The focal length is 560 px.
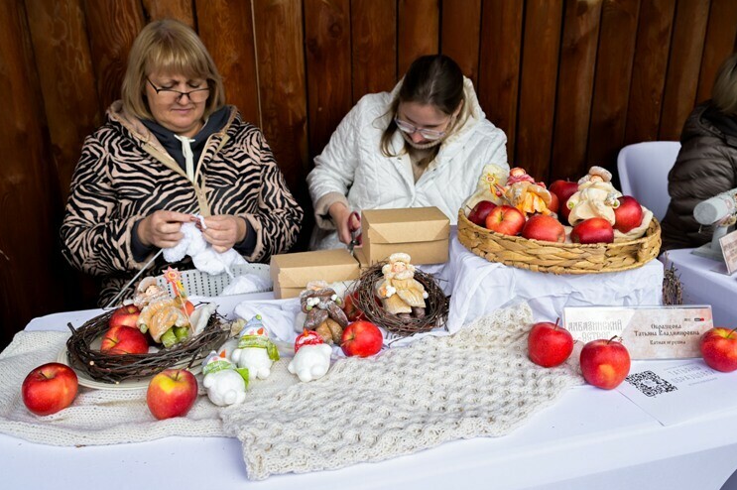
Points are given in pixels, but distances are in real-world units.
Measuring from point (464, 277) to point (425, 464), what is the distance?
1.46 feet

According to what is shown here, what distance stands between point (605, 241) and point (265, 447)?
2.50ft

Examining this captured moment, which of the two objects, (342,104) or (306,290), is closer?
(306,290)

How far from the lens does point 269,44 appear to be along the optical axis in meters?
2.12

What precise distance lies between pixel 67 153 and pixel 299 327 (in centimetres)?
135

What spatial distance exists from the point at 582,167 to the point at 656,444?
2012 mm

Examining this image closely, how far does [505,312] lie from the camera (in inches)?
46.6

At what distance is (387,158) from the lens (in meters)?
1.98

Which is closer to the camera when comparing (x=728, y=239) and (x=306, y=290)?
(x=306, y=290)

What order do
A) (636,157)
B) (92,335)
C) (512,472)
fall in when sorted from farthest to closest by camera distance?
(636,157)
(92,335)
(512,472)

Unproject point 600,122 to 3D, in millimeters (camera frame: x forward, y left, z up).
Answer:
(2660, -1108, 585)

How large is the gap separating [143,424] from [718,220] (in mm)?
1423

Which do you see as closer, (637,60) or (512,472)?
(512,472)

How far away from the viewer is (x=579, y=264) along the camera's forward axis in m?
1.11

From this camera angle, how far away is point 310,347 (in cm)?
105

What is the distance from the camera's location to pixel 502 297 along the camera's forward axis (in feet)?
3.95

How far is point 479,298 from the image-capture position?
1.19 metres

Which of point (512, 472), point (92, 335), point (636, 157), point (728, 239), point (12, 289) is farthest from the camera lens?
point (636, 157)

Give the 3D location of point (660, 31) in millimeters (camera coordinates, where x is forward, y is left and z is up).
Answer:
(2562, -1345, 987)

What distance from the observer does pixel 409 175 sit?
198 cm

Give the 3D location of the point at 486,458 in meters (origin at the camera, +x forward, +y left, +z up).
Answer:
(0.86, -0.18, -0.33)

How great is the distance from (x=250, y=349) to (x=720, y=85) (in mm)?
1964

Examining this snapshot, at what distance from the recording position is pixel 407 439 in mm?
862
